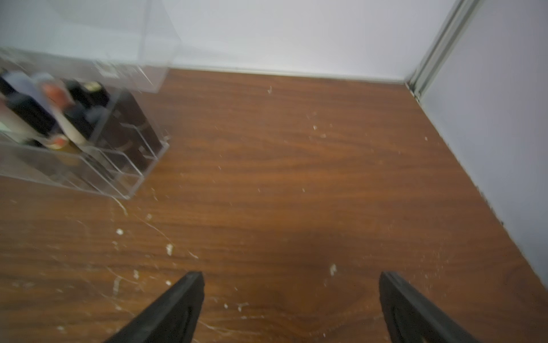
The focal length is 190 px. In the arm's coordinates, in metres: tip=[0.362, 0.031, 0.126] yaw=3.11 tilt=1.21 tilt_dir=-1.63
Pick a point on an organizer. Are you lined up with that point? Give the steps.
Organizer: pixel (94, 168)
Going straight down, the gripper lands at: (274, 316)
Error right in the image ≈ -0.201 m
Error up in the image ≈ 0.112 m
Image right, in the arm's axes = (cos(yaw), sin(yaw)) = (cos(3.11), sin(3.11)) = (-1.000, 0.032)
Image up, in the arm's axes = (-sin(yaw), cos(yaw)) = (-0.032, -1.000)
Move = error right × image right + error up × image up = -0.201 × (-1.000, 0.032) + 0.112 × (-0.032, -1.000) = (0.197, -0.118) m
New position = tip + move = (0.362, 0.031) + (0.197, -0.118) = (0.559, -0.087) m
Distance to move = √(0.197² + (-0.118)²) = 0.230 m
Lined up (within 0.02 m)? 0.230 ≥ 0.02, so no
